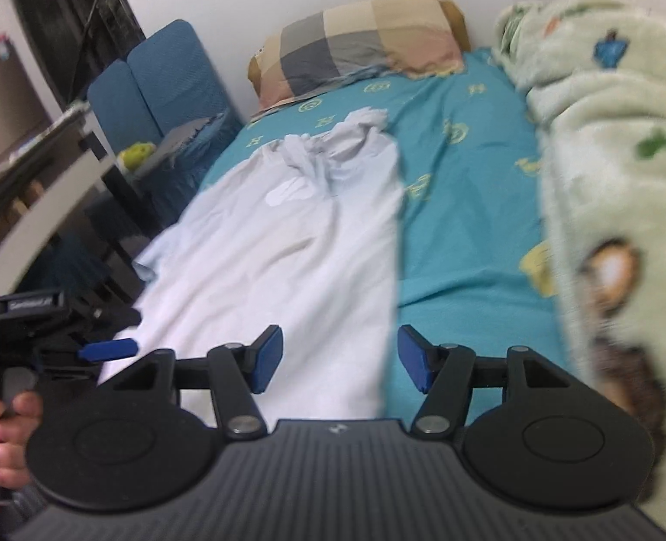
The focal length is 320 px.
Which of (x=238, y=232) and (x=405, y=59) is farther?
(x=405, y=59)

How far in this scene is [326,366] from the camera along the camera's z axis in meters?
0.273

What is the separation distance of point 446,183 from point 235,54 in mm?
1211

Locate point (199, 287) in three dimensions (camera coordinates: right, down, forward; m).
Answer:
(-0.182, 0.024, 0.414)

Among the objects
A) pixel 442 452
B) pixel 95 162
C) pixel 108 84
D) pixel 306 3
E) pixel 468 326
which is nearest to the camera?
pixel 442 452

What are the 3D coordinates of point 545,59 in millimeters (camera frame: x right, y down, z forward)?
(287, -283, 292)

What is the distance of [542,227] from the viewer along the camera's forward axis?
31.8 cm

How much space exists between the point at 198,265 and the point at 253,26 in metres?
1.151

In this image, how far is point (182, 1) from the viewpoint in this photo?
910 millimetres

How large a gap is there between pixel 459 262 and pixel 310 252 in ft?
0.569

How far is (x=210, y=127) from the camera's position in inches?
43.67

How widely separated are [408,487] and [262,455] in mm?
25

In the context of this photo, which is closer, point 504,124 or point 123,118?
point 504,124

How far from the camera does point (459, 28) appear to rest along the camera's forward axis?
842 mm

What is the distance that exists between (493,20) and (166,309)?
1.448 m

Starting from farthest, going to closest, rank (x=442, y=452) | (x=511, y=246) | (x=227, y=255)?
(x=227, y=255), (x=511, y=246), (x=442, y=452)

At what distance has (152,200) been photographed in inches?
43.97

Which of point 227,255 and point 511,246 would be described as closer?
point 511,246

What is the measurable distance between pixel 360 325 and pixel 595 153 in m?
0.258

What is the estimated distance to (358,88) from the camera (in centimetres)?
82.4

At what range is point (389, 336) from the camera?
0.921ft

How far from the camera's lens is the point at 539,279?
0.276 m

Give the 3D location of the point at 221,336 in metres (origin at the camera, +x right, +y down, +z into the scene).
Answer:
(-0.125, 0.074, 0.341)
